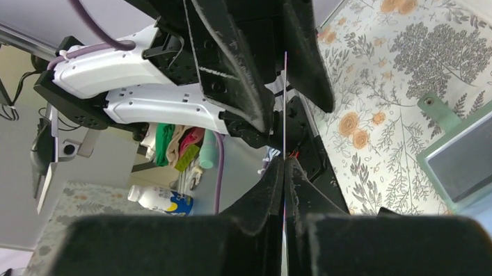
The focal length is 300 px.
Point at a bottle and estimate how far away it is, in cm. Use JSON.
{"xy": [152, 199], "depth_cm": 76.8}
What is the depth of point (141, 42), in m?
0.358
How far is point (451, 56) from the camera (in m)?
0.363
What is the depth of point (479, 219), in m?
0.265
